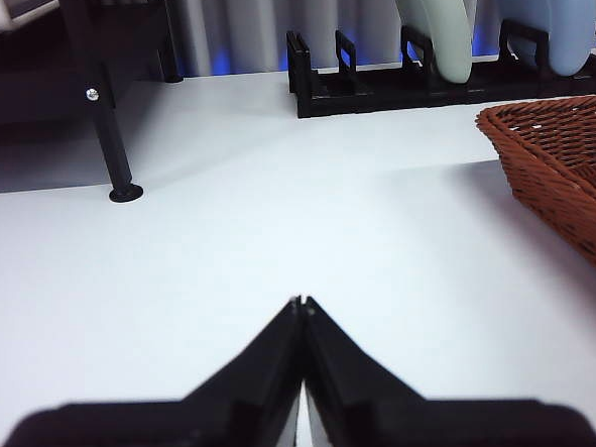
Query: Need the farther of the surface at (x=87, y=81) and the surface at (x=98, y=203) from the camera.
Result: The surface at (x=98, y=203).
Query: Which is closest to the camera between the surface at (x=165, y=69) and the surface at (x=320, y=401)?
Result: The surface at (x=320, y=401).
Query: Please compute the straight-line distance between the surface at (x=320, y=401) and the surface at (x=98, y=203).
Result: 352 mm.
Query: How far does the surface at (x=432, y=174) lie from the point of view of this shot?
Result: 418 mm.
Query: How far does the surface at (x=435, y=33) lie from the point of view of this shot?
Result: 514 mm.
